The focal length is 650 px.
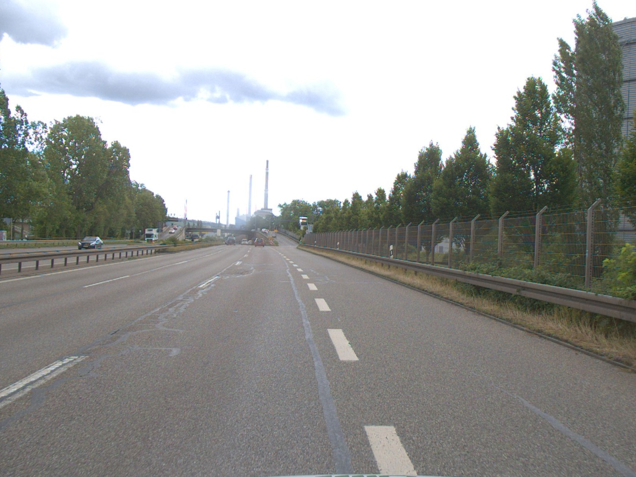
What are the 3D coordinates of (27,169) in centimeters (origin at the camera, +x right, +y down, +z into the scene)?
(-3565, -813, 8042)

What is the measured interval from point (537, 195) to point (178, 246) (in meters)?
52.4

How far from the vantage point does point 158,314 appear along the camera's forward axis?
12.9 m

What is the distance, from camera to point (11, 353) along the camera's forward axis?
8436 millimetres

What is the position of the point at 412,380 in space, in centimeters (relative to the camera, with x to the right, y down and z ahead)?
(102, 147, 705)

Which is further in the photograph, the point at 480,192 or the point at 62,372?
the point at 480,192

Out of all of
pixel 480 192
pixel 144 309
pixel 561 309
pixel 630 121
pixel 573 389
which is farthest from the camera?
pixel 480 192

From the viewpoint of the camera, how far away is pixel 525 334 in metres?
10.8

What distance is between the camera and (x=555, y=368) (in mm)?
7919

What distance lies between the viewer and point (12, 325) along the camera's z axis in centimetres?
1117

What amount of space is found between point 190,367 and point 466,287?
10.8m

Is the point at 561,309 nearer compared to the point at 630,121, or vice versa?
the point at 561,309

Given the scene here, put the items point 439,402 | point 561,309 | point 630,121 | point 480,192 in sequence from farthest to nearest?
point 480,192 → point 630,121 → point 561,309 → point 439,402

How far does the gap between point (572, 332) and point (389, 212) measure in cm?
3586

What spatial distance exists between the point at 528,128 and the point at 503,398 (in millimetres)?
17855

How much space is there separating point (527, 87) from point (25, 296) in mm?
17263

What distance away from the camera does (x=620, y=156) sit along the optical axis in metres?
15.4

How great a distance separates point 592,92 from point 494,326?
2947 cm

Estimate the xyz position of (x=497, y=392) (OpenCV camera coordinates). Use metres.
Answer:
(1.83, 1.49, 6.56)

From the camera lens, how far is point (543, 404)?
20.2ft

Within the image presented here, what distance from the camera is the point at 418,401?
6.13 meters

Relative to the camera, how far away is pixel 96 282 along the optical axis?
22366mm
